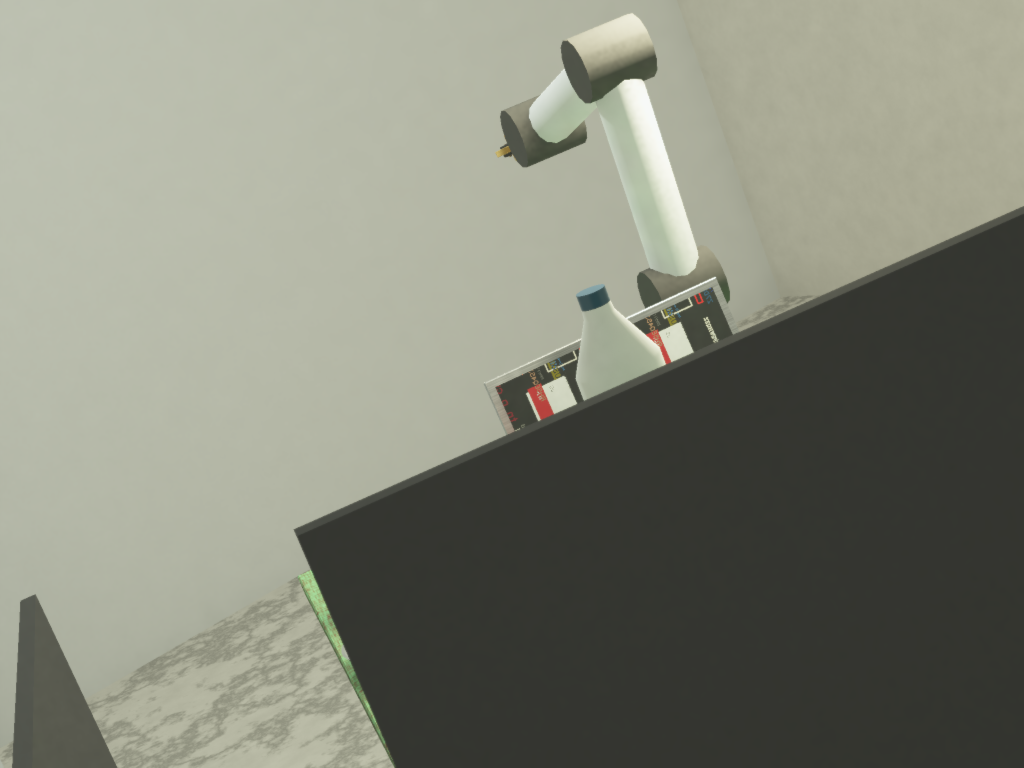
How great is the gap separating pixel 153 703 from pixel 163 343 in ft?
3.04

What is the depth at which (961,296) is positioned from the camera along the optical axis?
1.36m

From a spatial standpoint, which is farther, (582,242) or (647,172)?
(582,242)

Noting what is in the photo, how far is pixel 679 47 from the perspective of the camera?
5624mm

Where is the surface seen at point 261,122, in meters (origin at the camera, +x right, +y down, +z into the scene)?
(-0.663, -0.692, 4.875)

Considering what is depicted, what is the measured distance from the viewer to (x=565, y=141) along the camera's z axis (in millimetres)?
2400

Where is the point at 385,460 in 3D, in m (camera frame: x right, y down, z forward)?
(-0.349, 0.211, 5.082)

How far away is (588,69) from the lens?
84.50 inches

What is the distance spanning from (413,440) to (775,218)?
4.591ft

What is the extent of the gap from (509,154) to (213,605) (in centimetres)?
249.6

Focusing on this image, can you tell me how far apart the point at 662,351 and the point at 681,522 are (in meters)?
0.83

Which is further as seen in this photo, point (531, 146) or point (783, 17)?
point (783, 17)

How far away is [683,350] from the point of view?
2.16 m

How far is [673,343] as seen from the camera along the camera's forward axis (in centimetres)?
215.5

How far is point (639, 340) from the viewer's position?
1786 mm

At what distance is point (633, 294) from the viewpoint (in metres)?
5.54

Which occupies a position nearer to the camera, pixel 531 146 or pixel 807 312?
pixel 807 312

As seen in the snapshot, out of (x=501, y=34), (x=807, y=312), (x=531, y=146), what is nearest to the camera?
(x=807, y=312)

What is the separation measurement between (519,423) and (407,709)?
83.0cm

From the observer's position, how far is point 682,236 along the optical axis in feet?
7.37

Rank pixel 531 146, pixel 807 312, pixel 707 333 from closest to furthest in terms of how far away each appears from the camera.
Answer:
1. pixel 807 312
2. pixel 707 333
3. pixel 531 146

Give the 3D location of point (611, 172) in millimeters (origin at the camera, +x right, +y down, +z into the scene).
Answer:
(296, -630, 5489)

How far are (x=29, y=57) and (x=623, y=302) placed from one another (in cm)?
189.4
